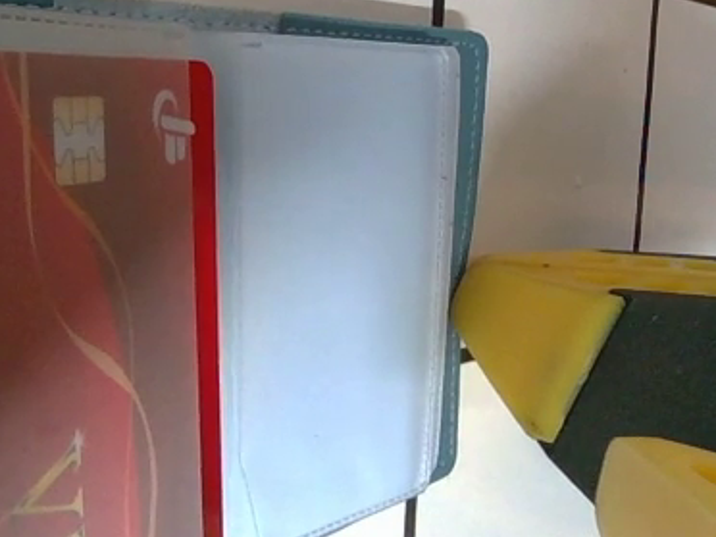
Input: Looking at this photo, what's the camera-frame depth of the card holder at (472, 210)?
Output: Estimated at 18.0 centimeters.
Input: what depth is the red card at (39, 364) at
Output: 9.1 centimeters.
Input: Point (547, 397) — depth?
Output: 15.8 centimeters.
